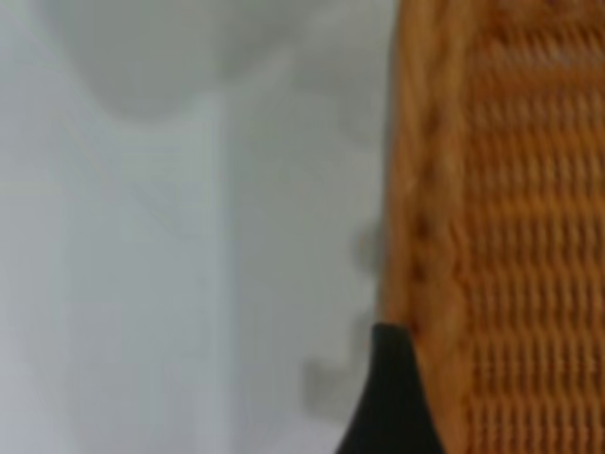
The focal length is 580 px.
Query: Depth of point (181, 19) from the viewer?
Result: approx. 12.3 inches
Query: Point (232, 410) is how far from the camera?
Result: approx. 11.7 inches
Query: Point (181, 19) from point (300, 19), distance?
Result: approx. 2.6 inches
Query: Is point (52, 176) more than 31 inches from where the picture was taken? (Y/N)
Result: N
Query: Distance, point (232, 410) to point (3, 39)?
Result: approx. 9.8 inches
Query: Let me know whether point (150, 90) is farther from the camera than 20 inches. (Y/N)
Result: N
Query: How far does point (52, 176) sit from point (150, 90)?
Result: approx. 3.0 inches
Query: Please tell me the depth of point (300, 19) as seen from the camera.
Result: approx. 11.6 inches
